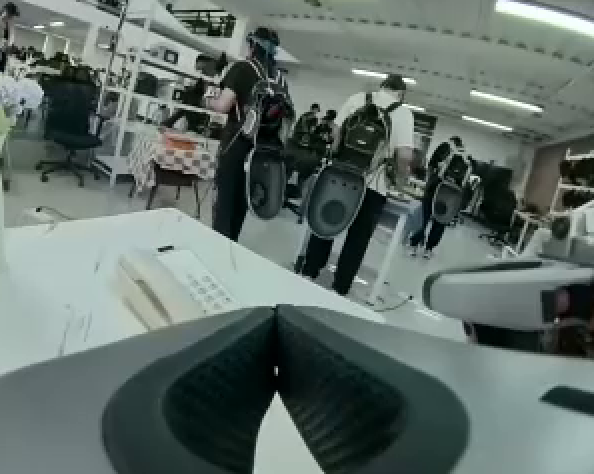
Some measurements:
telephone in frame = yes
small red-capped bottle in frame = no
